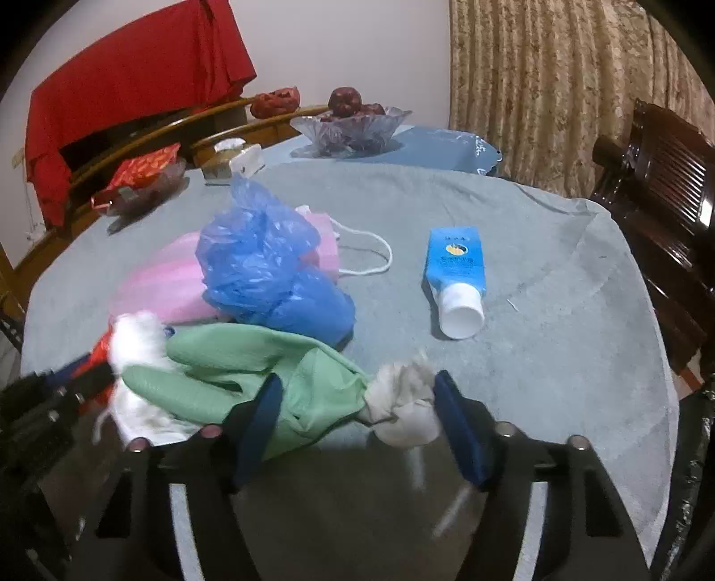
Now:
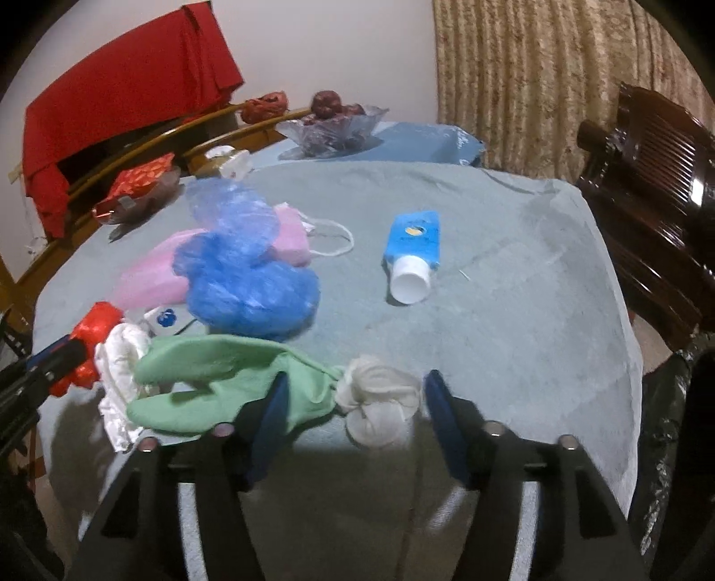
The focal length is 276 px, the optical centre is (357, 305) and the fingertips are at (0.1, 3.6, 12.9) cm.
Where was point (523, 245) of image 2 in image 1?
[565, 273]
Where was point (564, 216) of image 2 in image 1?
[603, 242]
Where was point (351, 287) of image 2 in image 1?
[391, 314]
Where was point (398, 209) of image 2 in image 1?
[430, 222]
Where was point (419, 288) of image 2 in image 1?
[473, 324]
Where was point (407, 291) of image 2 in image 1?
[459, 326]
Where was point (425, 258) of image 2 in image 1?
[475, 285]
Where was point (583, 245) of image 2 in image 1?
[624, 275]
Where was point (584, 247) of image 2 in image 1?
[625, 278]
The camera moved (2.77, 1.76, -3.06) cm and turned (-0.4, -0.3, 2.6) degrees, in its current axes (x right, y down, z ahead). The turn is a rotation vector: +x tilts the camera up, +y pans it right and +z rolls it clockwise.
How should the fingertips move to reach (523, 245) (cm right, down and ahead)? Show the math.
Same point in image 1: (565, 273)
Lens distortion: too large to triangulate
Depth by eye ≈ 22.2 cm
Right of the camera ≈ 15.7 cm
Down from the camera ≈ -5.6 cm
Offset = (right, down, depth) − fingertips = (15.7, -5.6, 22.2) − (0.1, 3.6, 12.9) = (15.6, -9.2, 9.3) cm
Between the fingers? no
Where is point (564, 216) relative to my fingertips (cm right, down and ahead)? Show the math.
Same point in image 1: (603, 242)
Lens distortion: too large to triangulate
Depth by eye ≈ 21.7 cm
Right of the camera ≈ 21.7 cm
Down from the camera ≈ -9.3 cm
Offset = (right, down, depth) − fingertips = (21.7, -9.3, 21.7) − (0.1, 3.6, 12.9) = (21.6, -12.9, 8.8) cm
Between the fingers? no
